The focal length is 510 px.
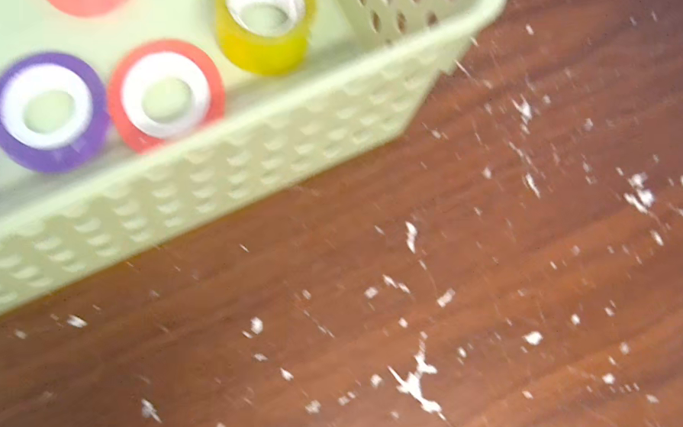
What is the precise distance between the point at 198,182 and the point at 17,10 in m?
0.146

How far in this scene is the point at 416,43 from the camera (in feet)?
0.603

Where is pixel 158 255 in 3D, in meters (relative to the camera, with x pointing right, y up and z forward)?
(-0.084, -0.018, 0.225)

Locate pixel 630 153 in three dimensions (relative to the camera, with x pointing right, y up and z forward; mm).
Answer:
(142, 25, 292)

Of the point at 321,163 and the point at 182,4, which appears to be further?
the point at 182,4

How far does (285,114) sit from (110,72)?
121mm

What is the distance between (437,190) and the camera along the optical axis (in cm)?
26.3

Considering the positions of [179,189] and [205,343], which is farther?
[205,343]

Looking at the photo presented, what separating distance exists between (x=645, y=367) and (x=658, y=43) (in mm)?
163

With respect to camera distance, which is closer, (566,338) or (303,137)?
(303,137)

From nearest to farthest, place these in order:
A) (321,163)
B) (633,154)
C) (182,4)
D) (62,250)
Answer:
(62,250)
(321,163)
(182,4)
(633,154)

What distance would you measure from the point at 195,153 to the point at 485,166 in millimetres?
158

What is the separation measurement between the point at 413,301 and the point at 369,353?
31 millimetres

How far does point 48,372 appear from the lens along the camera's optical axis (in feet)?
0.650

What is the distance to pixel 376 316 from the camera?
0.236 metres

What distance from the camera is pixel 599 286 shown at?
0.867 ft

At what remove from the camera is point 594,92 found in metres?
0.300

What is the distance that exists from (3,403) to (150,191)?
4.42 inches

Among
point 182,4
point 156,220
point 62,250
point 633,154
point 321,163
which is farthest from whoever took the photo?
point 633,154

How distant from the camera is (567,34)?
0.308 meters

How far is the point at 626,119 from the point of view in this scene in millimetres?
298

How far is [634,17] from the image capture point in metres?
0.320

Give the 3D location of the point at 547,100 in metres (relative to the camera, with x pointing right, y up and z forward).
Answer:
(0.101, 0.051, 0.292)
